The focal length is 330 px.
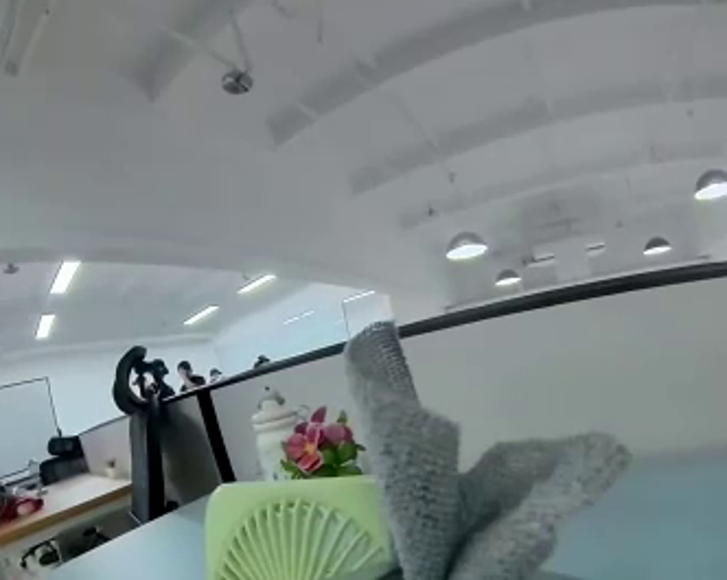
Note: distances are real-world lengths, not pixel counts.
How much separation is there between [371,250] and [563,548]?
4.71 metres

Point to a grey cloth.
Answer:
[445,506]

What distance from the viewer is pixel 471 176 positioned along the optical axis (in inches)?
177.13

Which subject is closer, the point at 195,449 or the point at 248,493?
the point at 248,493

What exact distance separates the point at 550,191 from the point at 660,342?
17.168ft

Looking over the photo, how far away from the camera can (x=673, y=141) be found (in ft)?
10.81

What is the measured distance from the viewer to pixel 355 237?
4.58m

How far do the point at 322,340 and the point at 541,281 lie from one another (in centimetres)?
406.0

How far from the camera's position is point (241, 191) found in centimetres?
321.5

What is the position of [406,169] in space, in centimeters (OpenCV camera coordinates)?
(50.6, -158.1, 440.1)

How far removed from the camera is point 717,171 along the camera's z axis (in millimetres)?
2295

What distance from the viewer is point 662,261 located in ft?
13.53

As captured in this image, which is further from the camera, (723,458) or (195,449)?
(195,449)

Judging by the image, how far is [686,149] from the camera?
336.7 cm

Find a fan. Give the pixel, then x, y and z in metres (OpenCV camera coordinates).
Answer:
(290, 539), at (-0.039, 0.108, 0.123)

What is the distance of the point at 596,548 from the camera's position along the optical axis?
17.1cm

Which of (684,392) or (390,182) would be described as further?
(390,182)

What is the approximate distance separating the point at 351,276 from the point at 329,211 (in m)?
0.85

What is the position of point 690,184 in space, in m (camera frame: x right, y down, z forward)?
(4.947, -2.136, 3.815)
